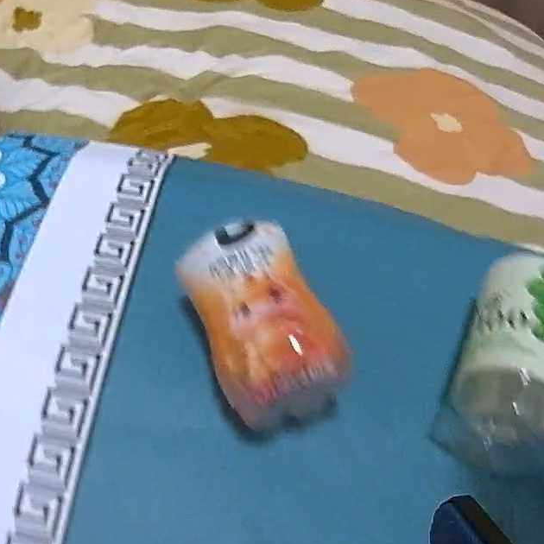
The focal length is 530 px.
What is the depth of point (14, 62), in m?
0.667
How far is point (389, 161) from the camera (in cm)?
63.3
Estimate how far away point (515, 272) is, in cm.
25.4
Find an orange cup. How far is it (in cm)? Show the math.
Location: (266, 334)
Edge pixels: (208, 344), (320, 300)
Span in the image = sqrt((320 - 208)^2 + (344 - 300)^2) = 120 px
Physical span: about 5.2 cm
Depth = focal length * physical span / span in the image = 530 * 5.2 / 120 = 23.0 cm
